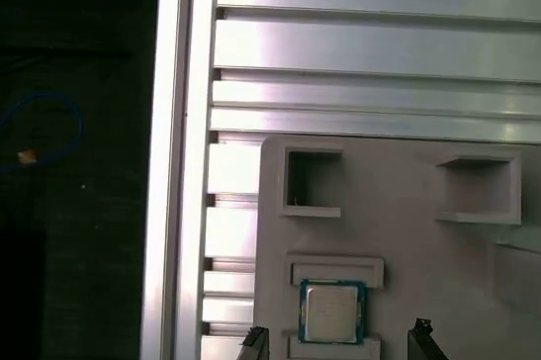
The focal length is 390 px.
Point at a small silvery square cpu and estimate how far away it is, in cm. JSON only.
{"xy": [332, 305], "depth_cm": 22.4}
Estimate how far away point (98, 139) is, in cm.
110.1
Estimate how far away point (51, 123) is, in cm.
110.2
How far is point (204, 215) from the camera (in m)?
0.248
